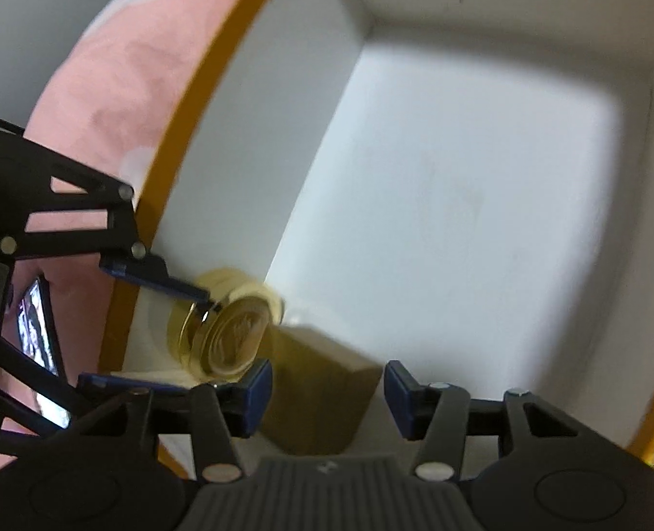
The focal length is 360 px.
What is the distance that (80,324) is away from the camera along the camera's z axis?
207 mm

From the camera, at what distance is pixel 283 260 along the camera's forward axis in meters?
0.24

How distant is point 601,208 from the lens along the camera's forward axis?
15.4 centimetres

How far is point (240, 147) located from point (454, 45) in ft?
0.53

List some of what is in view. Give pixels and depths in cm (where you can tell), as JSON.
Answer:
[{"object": "block", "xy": [321, 392]}, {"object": "phone", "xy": [38, 329]}, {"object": "tin", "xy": [234, 339], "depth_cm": 20.4}]

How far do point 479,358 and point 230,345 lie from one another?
0.464 ft

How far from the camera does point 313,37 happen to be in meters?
0.20

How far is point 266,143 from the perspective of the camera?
8.32 inches

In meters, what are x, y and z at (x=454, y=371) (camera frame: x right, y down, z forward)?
(0.071, 0.058, 0.186)

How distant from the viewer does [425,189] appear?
209 mm

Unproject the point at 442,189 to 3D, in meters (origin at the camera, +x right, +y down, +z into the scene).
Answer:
(0.068, -0.045, 0.204)

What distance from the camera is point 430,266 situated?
20.2 cm

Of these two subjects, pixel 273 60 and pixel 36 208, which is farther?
pixel 273 60

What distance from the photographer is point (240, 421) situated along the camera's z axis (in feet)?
0.31

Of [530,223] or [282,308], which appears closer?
[530,223]

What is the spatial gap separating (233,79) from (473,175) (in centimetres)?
14.6

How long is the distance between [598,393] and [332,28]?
274mm

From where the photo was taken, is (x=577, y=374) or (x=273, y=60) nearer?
(x=577, y=374)
